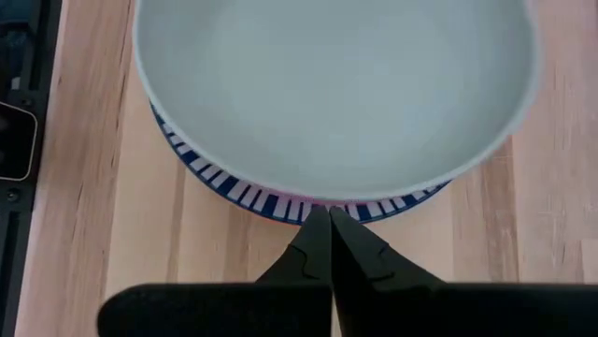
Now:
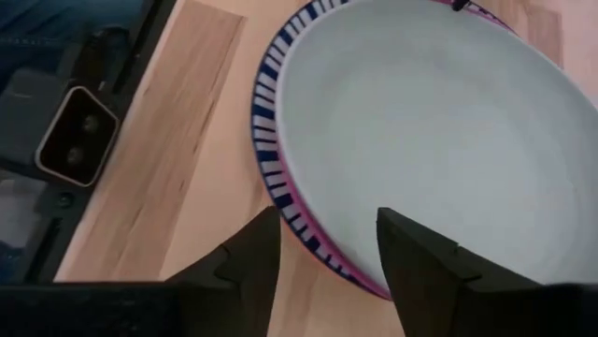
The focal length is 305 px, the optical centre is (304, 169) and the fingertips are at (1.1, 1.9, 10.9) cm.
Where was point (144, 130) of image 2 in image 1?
[67, 118]
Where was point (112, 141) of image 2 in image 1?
[37, 134]
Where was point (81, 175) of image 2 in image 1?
[12, 171]
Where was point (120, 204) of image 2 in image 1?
[62, 190]
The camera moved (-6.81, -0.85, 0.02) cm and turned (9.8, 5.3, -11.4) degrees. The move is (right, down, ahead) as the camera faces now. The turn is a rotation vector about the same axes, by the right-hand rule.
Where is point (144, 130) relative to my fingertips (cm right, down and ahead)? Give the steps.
In image 1: (67, 118)
Lens distortion: small
Corrected for the turn = (67, 118) rotated by (-9.8, -5.3, 11.4) degrees = (37, 118)
Shift in x = 37 - 144 = -107 px
Pixels from centre = 37 - 304 = -267 px
Depth = (focal length * move right - pixels from centre * move ahead) / shift = (305 * (-6.81) - (-267) * 0.02) / (-107) = (-2077.05 - (-5.34)) / (-107) = -2071.71 / (-107) = 19.4 cm
Right of the camera = (x - centre x) * depth / focal length = (144 - 304) * 19.4 / 305 = -10.2 cm
Down from the camera = (y - centre y) * depth / focal length = (130 - 169) * 19.4 / 305 = -2.5 cm
From the fingertips = (right, down, depth) - fingertips = (-10.2, -2.5, 19.4) - (1.1, 1.9, 10.9) = (-11.3, -4.4, 8.5) cm
If I closed now, would that point be between the fingertips? no
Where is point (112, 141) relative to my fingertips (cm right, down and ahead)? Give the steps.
In image 1: (37, 134)
Lens distortion: small
Corrected for the turn = (37, 134) rotated by (-9.8, -5.3, 11.4) degrees = (-2, 127)
Shift in x = -2 - 112 = -114 px
Pixels from centre = -2 - 304 = -306 px
Depth = (focal length * move right - pixels from centre * move ahead) / shift = (305 * (-6.81) - (-306) * 0.02) / (-114) = (-2077.05 - (-6.12)) / (-114) = -2070.93 / (-114) = 18.2 cm
Right of the camera = (x - centre x) * depth / focal length = (112 - 304) * 18.2 / 305 = -11.5 cm
Down from the camera = (y - centre y) * depth / focal length = (141 - 169) * 18.2 / 305 = -1.7 cm
From the fingertips = (right, down, depth) - fingertips = (-11.5, -1.7, 18.2) - (1.1, 1.9, 10.9) = (-12.6, -3.6, 7.3) cm
If I closed now, would that point be between the fingertips? no
